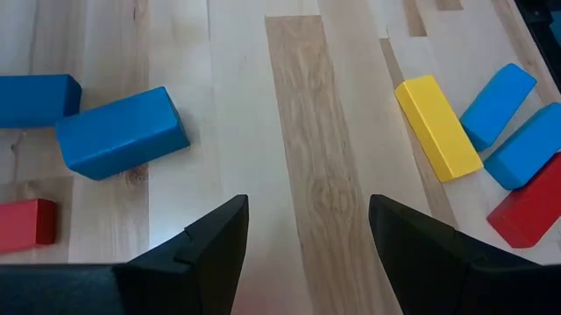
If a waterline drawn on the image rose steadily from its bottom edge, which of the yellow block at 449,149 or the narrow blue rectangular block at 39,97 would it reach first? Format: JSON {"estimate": "the yellow block"}
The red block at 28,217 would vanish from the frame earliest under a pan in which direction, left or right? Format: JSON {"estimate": "right"}
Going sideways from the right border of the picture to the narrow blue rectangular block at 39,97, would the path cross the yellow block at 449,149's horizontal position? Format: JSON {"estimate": "yes"}
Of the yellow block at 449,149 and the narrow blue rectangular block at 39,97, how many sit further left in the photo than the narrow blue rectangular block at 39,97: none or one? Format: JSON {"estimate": "none"}
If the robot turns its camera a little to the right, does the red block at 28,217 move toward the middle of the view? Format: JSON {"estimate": "no"}
